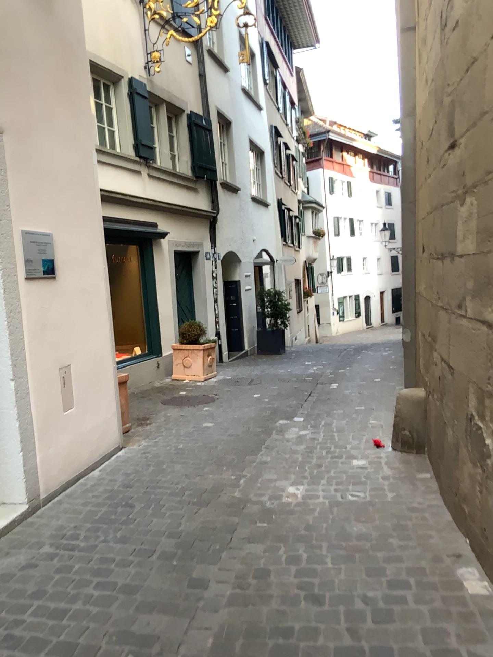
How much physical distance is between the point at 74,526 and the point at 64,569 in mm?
475

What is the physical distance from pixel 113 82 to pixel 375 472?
3.95 metres

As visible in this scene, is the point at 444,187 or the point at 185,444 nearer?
the point at 444,187

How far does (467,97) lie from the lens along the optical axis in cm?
249

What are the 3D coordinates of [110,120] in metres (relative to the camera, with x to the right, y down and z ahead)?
(-1.19, -1.76, 4.78)

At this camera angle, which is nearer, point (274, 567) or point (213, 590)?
point (213, 590)

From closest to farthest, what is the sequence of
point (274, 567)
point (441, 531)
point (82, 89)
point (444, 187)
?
point (274, 567) → point (441, 531) → point (444, 187) → point (82, 89)

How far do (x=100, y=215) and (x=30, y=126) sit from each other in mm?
971

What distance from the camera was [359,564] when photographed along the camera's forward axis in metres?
2.52

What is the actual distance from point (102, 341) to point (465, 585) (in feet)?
10.1

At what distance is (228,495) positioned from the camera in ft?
11.5

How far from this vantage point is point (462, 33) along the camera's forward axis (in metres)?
2.55

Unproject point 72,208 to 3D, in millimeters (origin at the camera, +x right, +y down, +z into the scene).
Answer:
(-1243, -813, 3896)

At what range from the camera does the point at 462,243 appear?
2.72 metres

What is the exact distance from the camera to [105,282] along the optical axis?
443 centimetres

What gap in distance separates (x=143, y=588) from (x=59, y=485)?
1.42 m

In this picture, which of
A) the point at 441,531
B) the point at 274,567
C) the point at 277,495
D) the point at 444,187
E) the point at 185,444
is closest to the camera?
the point at 274,567

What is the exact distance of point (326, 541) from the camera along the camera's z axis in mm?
2781

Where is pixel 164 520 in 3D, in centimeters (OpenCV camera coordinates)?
(-46, 114, 312)

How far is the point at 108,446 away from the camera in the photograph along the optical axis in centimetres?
441

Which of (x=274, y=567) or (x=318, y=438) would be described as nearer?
(x=274, y=567)

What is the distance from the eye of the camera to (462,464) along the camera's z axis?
2713mm

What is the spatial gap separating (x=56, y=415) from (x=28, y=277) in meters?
0.94
